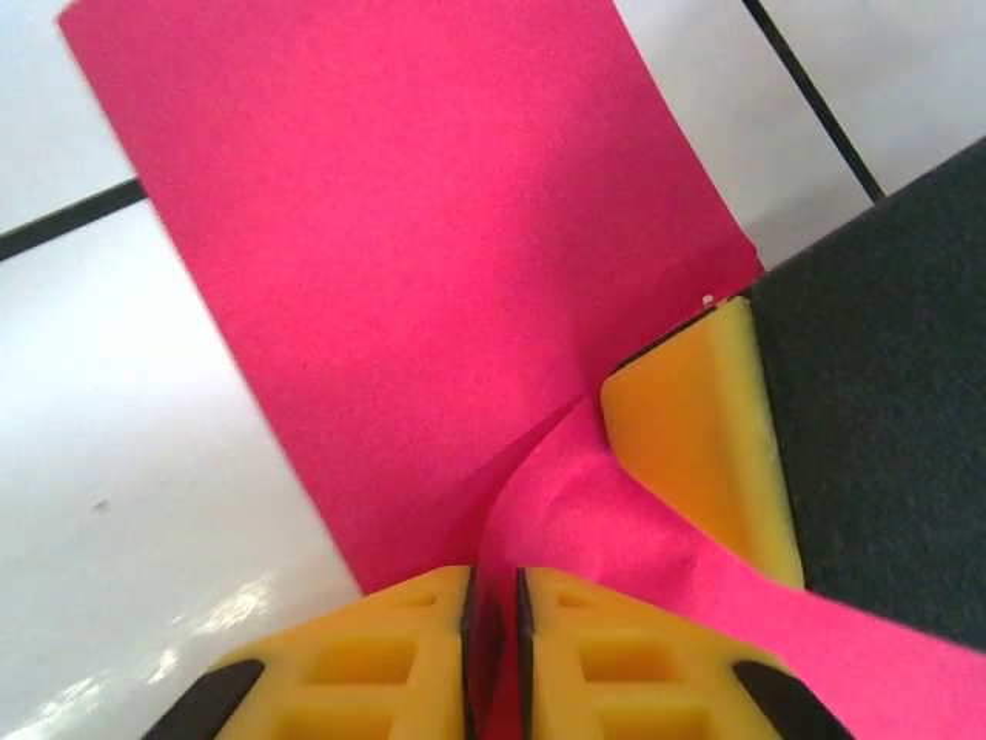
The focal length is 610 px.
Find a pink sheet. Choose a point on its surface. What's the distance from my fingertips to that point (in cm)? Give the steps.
Where the fingertips would meet: pixel (499, 595), depth: about 9.4 cm
Pink sheet: pixel (433, 207), depth: about 10.8 cm
Ahead = object depth - fingertip depth = 10.8 - 9.4 = 1.4 cm
Right of the fingertips: about -1.1 cm
Down from the fingertips: about -6.4 cm
Total distance = sqrt(ahead^2 + right^2 + down^2) = sqrt(1.4^2 + (-1.1)^2 + (-6.4)^2) = 6.6 cm
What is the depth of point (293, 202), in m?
0.103
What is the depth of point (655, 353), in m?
0.083
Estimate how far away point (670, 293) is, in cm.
11.5
